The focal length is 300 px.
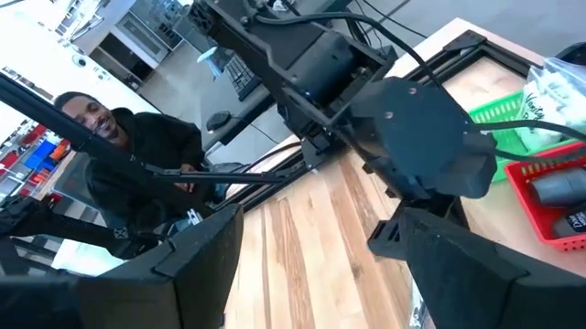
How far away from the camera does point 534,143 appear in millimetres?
403

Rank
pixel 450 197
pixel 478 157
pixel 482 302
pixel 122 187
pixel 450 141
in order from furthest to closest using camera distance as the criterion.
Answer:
pixel 122 187 → pixel 450 197 → pixel 478 157 → pixel 450 141 → pixel 482 302

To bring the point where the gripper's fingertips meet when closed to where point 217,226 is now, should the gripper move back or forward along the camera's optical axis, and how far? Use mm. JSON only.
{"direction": "back", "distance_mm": 25}

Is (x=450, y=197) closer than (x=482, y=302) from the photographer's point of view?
No

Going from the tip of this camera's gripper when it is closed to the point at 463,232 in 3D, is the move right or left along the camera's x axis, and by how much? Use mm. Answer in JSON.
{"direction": "right", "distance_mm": 37}

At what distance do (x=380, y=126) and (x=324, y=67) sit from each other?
0.086m

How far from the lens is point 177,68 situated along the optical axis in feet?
14.843

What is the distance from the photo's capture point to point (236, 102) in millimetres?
1112

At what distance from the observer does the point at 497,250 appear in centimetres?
7.0

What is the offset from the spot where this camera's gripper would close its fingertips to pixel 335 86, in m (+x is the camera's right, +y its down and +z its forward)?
(0.028, -0.091, 0.164)

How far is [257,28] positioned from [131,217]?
1.062 meters

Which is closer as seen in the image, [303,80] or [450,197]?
[303,80]

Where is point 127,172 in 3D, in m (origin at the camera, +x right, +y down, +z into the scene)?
(-0.361, 0.014, 0.644)

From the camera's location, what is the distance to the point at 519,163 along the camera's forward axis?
0.371m

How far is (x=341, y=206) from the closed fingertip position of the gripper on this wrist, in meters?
0.489

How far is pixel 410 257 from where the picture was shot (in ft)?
0.318

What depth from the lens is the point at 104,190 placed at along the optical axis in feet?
3.529

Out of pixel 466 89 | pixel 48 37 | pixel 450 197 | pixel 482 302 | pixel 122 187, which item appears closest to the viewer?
pixel 482 302

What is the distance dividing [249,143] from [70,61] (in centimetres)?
355.2

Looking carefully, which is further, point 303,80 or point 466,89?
point 466,89

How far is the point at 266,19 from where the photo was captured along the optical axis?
0.307 m

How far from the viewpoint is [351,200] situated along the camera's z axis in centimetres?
58.2

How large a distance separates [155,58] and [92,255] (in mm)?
3225

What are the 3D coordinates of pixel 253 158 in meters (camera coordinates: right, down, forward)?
(-0.145, -0.026, 1.078)

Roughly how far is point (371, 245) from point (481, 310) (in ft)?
0.823

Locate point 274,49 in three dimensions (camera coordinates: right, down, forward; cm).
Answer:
(-1.9, -11.4, 29.2)

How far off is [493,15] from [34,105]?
89.70 inches
